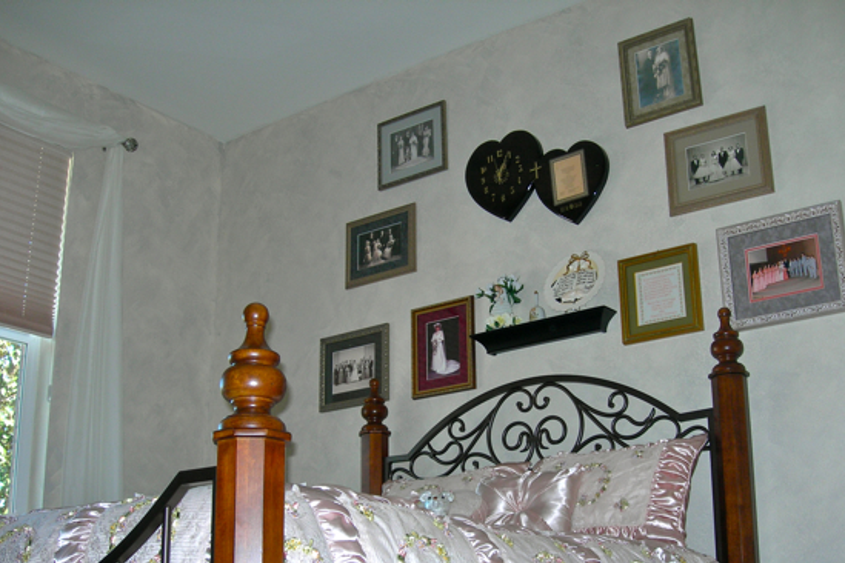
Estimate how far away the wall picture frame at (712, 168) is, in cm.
398.3
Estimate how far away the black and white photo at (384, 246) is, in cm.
473.8
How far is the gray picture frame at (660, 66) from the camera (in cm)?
419.3
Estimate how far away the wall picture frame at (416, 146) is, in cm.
486.4
